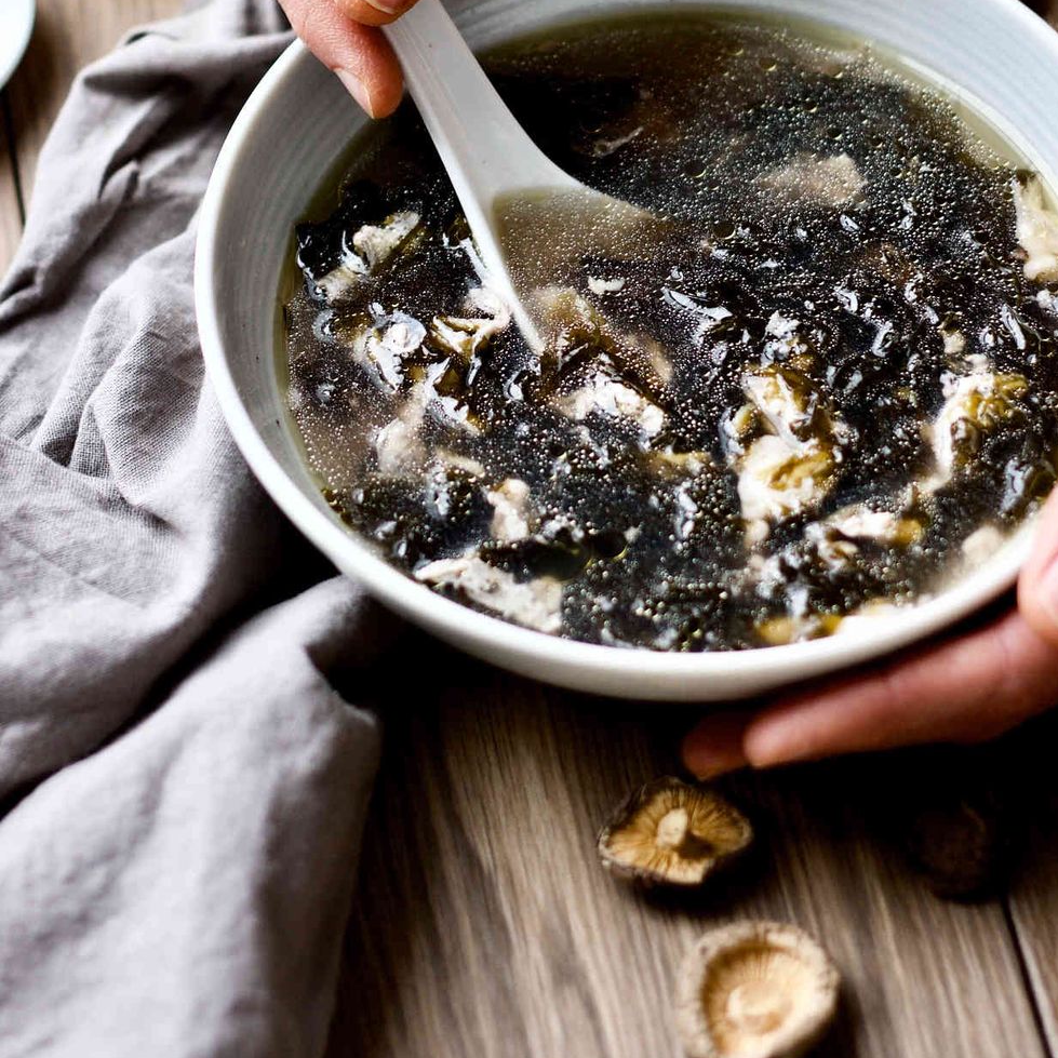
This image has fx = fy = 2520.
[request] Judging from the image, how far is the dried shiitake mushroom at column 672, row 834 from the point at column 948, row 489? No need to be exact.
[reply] 9 cm
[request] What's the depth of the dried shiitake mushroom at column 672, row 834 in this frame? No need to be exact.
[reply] 50 cm
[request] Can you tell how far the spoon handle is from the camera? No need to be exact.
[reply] 54 cm
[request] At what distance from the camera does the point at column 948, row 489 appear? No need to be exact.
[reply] 50 cm
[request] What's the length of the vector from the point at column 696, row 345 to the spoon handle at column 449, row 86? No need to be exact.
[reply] 8 cm
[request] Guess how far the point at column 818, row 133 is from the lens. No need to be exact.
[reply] 55 cm
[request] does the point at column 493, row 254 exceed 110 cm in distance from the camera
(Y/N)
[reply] N
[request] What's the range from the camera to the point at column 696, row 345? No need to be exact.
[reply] 52 cm
